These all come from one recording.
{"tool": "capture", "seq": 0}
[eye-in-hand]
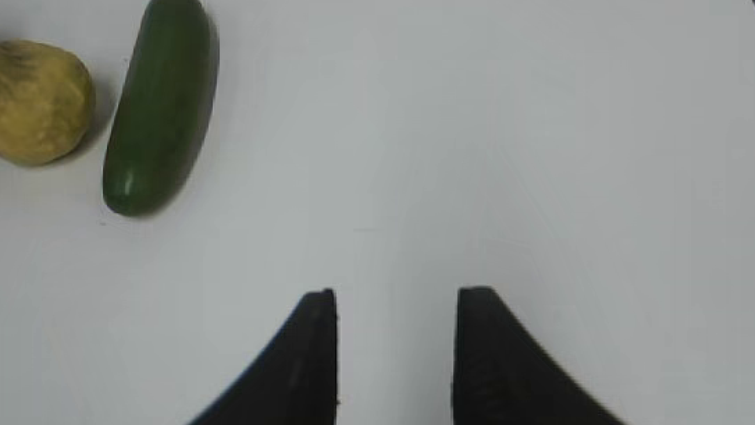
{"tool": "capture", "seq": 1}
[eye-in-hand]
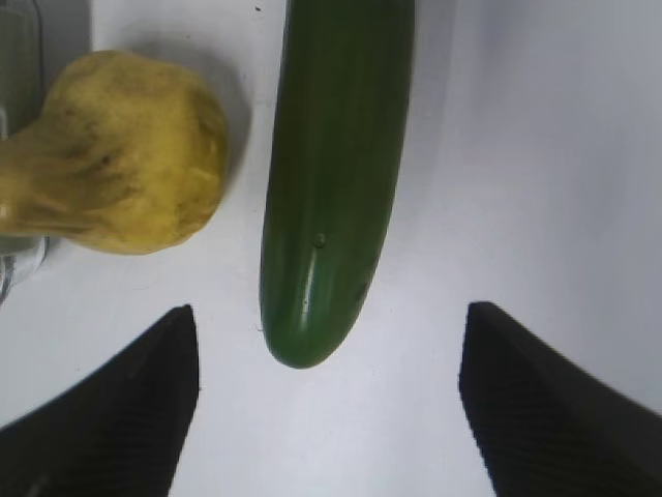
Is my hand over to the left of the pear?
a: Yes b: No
b

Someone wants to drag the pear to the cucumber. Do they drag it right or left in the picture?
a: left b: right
b

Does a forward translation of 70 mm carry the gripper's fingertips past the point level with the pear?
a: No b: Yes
b

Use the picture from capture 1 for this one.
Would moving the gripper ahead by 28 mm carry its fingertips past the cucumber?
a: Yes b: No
b

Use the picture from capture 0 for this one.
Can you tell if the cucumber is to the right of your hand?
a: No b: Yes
a

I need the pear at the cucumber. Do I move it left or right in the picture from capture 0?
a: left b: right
b

